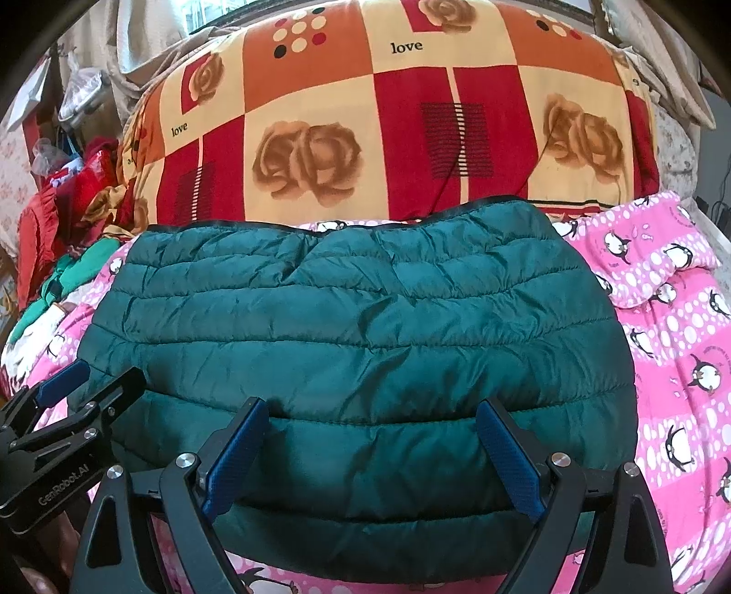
Q1. Distance, point x=448, y=124 to point x=527, y=484?
A) 690 mm
B) 476 mm
A1. B) 476 mm

Q2. Distance, point x=517, y=335 to point x=606, y=383?
A) 35 mm
B) 61 mm
A2. B) 61 mm

Q3. Distance, point x=414, y=214 to point x=305, y=447?
A) 88 mm
B) 42 mm
C) 385 mm
D) 184 mm
A3. C) 385 mm

